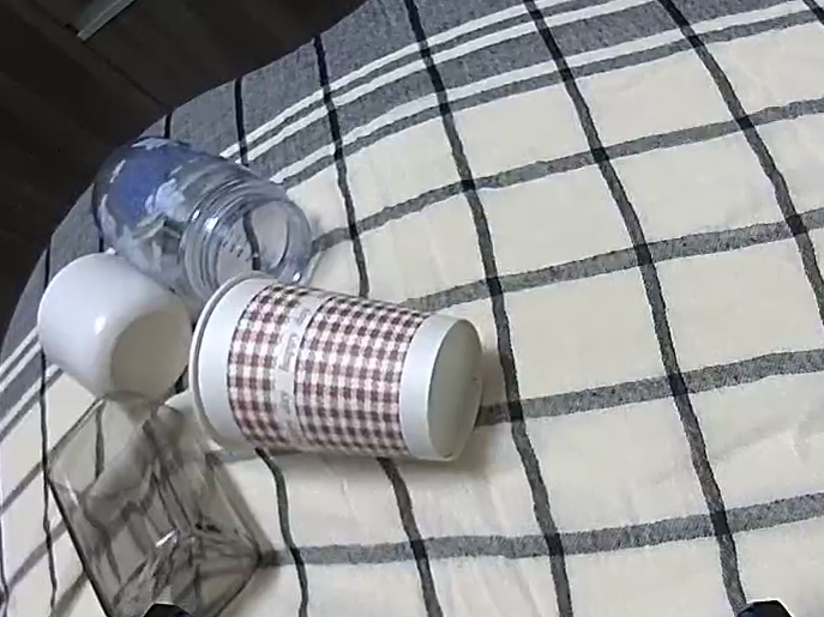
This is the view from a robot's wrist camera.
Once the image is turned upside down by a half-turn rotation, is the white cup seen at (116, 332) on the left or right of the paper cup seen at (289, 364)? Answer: right
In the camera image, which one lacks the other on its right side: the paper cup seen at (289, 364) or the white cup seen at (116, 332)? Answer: the paper cup
